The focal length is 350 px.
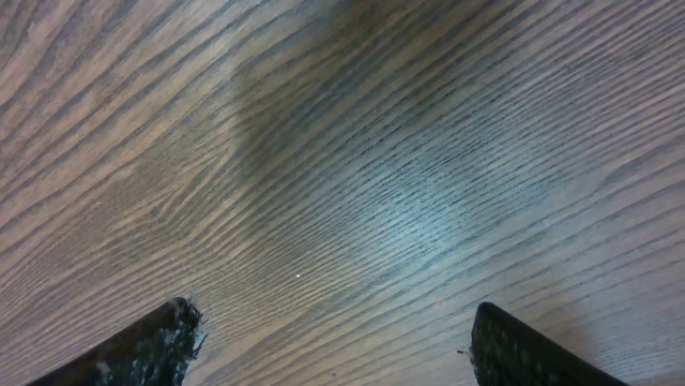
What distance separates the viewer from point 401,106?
12.5 centimetres

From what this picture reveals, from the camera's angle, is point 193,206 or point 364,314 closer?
point 193,206

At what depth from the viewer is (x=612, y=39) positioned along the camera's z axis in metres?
0.108

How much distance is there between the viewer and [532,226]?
14.9cm

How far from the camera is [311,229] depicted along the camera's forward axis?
15.8 centimetres

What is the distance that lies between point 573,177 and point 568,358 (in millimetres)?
94

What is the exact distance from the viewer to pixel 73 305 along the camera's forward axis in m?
0.200

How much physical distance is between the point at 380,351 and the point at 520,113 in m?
0.151

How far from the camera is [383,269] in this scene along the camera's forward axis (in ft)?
0.552

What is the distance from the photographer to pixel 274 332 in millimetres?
201

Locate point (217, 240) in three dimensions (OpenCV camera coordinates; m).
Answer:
(-0.058, 0.023, 0.165)

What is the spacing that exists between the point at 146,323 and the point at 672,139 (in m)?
0.177

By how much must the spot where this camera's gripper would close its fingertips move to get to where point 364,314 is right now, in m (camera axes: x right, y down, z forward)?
(0.014, 0.031, 0.092)

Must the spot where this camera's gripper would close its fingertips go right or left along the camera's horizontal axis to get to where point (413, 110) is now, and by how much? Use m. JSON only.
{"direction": "right", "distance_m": 0.027}

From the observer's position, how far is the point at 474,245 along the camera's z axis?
0.512 feet

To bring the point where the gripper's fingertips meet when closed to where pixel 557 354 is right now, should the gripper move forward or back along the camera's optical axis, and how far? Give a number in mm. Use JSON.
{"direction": "back", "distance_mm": 30}

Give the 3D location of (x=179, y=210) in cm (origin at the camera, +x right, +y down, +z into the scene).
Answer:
(-7.3, 0.9, 15.7)

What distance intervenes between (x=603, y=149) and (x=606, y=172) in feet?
0.034

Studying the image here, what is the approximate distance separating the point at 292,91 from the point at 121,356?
0.305 feet

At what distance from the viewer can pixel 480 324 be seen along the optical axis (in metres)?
0.090

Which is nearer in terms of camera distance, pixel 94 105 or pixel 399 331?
pixel 94 105

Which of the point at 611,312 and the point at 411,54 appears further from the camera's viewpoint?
the point at 611,312

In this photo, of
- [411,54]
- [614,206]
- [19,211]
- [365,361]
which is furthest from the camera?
[365,361]

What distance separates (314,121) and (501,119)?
0.223 feet

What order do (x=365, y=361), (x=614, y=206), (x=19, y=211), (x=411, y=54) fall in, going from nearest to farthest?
(x=411, y=54) → (x=614, y=206) → (x=19, y=211) → (x=365, y=361)

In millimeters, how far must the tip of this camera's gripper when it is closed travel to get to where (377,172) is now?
64

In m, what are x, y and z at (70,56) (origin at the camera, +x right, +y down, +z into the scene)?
(-0.096, -0.048, 0.123)
